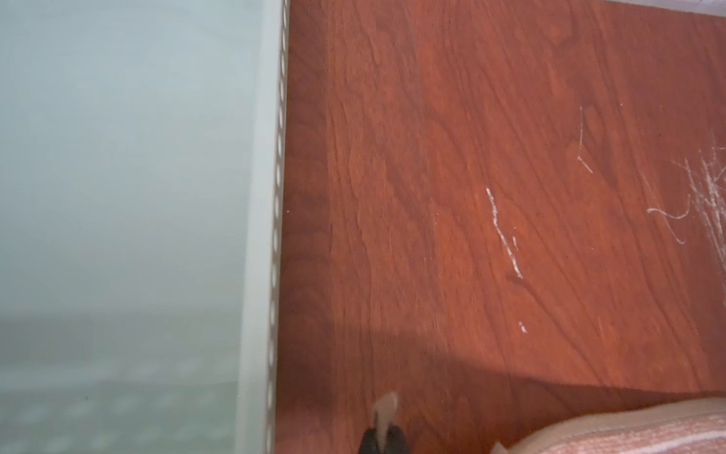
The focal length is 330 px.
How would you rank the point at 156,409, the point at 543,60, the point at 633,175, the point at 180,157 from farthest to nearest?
the point at 543,60
the point at 633,175
the point at 180,157
the point at 156,409

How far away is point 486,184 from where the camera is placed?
191mm

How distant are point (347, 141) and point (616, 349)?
182 mm

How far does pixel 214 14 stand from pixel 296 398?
208 millimetres

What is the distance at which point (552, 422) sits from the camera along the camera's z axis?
15.1 cm

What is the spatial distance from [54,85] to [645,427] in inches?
13.29

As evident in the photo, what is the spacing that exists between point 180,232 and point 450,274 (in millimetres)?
136

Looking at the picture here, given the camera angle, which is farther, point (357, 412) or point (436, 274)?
point (436, 274)

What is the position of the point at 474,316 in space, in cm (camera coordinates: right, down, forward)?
(5.8, 4.4, 16.5)

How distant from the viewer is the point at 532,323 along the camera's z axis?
16.7 centimetres

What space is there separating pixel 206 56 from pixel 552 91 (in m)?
0.215

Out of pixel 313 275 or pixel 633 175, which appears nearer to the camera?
pixel 313 275

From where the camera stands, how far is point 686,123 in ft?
0.724

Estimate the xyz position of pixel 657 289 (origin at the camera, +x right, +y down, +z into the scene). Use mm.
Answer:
(173, 34, 179)

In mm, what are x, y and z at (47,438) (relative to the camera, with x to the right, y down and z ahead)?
(-124, 78, 135)

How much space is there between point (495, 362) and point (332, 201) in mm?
114

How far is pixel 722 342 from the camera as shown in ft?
0.565

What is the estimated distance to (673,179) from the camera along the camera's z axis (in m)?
0.205

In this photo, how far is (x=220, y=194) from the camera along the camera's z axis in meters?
0.174

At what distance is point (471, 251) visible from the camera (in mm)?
176

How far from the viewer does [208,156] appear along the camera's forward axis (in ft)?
0.592

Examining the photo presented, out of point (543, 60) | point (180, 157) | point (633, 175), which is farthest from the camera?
point (543, 60)
